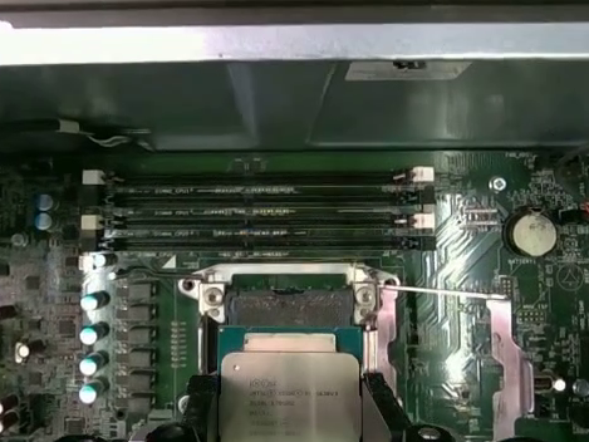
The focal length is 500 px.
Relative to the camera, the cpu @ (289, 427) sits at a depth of 0.153 meters.
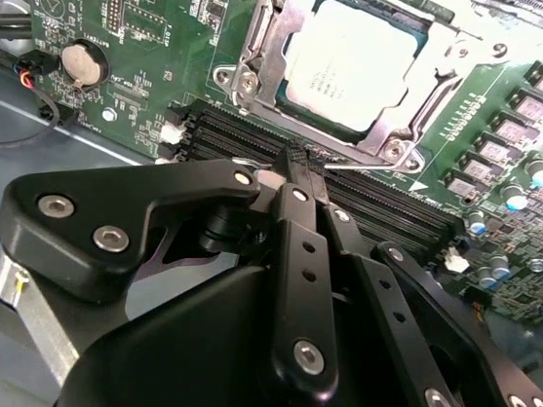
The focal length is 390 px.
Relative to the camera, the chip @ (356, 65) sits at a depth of 0.147 meters.
